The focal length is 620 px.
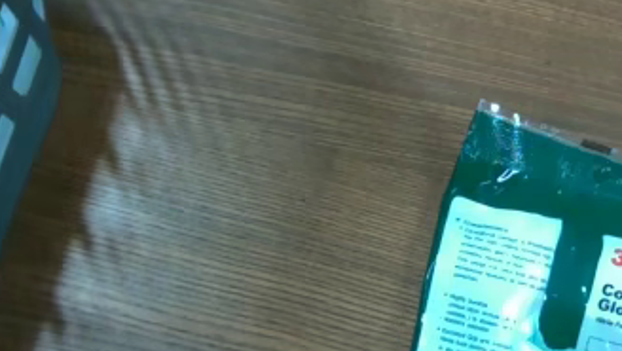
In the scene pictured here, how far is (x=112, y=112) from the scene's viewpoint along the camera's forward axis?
0.305 m

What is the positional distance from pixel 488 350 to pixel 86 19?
24.1 centimetres

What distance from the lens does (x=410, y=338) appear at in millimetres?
274

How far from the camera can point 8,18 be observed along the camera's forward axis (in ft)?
0.769

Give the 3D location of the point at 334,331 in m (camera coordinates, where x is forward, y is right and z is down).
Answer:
(0.276, 0.011, 0.069)

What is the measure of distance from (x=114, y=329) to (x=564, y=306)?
19.5 centimetres

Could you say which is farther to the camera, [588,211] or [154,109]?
[154,109]

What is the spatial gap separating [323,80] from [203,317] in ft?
0.402

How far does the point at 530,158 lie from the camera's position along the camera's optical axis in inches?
10.93

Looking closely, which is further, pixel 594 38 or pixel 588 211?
pixel 594 38

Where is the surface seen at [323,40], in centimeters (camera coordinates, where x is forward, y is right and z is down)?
(31.0, 0.7, -6.6)

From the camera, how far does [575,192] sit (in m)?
0.270

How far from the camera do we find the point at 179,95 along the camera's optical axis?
306 mm

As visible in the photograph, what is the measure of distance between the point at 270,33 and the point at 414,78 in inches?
2.91

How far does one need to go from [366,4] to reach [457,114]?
0.239ft

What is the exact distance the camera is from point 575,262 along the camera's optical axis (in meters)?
0.261

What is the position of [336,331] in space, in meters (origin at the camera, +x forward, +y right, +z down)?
(0.276, 0.012, 0.069)

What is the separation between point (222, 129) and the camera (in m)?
0.301

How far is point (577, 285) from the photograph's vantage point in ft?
0.849

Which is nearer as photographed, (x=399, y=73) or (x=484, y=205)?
(x=484, y=205)

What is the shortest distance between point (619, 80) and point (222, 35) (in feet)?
0.661
